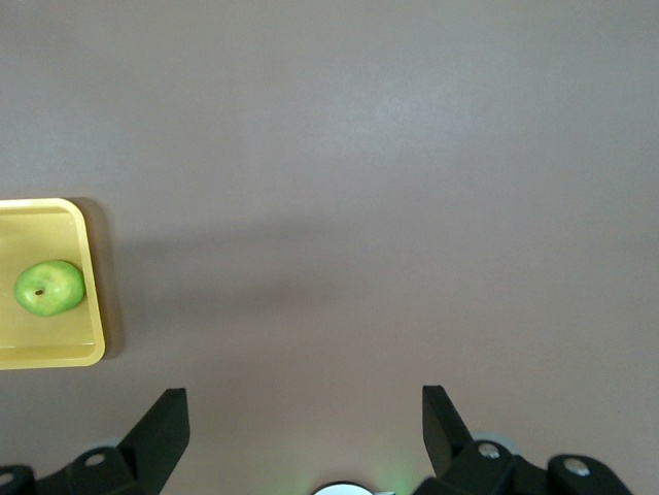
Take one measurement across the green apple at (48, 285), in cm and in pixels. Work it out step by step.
Real size ≈ 7.5 cm
Edges: (41, 263), (57, 312)
Apparent size = sqrt((57 - 41)^2 + (312 - 263)^2) = 52 px
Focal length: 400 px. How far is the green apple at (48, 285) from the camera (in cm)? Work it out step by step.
Depth = focal length * real size / apparent size = 400 * 7.5 / 52 = 57.7 cm
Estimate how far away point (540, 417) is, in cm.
67.3
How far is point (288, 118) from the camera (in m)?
0.576
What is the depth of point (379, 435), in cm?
68.1
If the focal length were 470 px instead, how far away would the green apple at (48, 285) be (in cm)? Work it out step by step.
Depth = focal length * real size / apparent size = 470 * 7.5 / 52 = 67.8 cm
